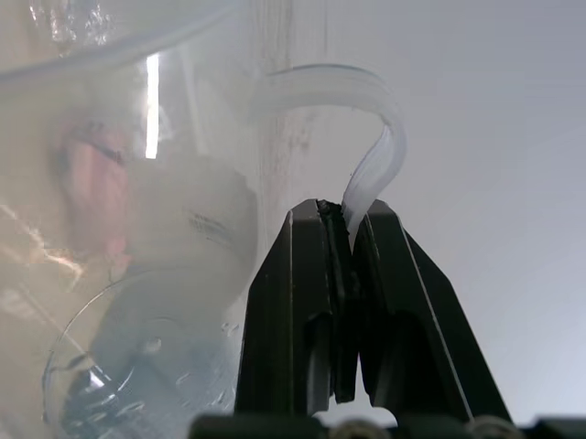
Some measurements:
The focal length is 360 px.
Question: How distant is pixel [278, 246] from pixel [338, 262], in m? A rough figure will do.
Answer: 0.01 m.

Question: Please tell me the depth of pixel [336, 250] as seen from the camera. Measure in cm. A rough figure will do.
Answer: 7 cm.

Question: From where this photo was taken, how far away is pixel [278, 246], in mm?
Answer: 69 mm.

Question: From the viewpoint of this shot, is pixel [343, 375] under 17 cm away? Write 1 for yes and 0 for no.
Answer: 1

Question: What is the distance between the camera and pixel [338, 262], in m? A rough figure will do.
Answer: 0.07 m.

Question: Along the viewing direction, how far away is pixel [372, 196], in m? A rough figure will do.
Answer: 0.07 m.

